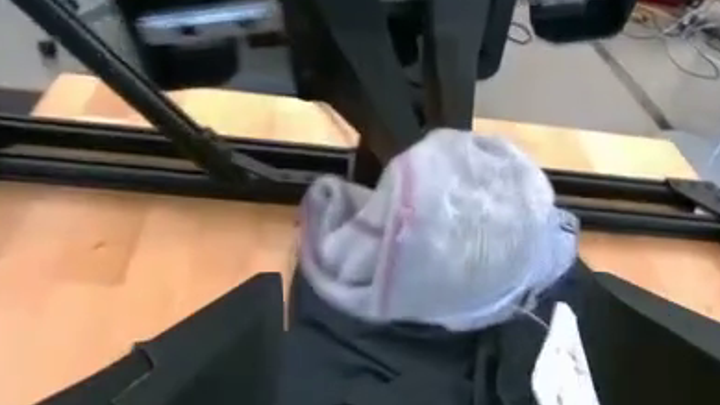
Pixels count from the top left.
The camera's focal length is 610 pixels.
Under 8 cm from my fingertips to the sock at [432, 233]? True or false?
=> true
